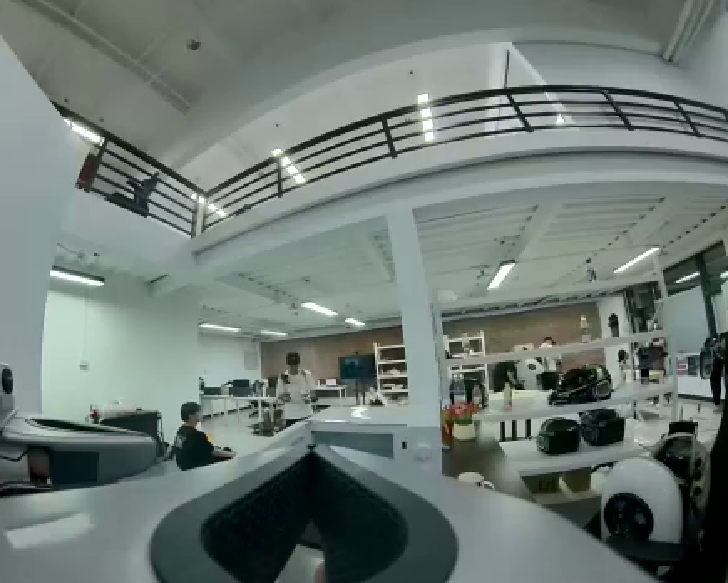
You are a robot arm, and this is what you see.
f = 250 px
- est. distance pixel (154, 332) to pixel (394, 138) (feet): 13.2
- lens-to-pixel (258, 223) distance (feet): 7.5
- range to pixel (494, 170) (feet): 6.0
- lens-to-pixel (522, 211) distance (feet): 8.5
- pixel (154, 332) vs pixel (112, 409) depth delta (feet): 3.6
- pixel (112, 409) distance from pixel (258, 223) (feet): 9.1
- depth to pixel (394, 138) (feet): 7.9
